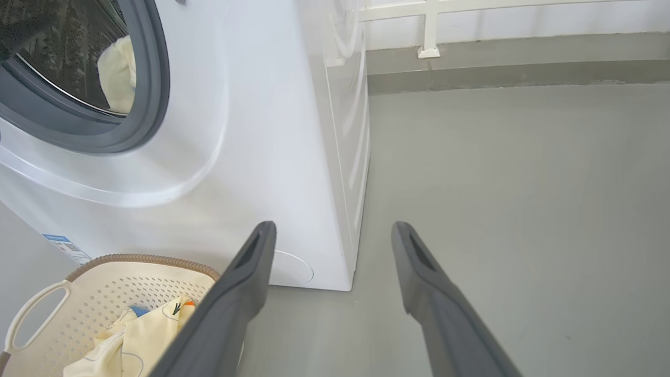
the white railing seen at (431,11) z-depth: 89.5 cm.
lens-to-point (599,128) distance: 70.8 cm.
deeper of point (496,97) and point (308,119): Point (496,97).
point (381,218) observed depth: 58.9 cm.
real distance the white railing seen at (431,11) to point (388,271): 81.6 cm.
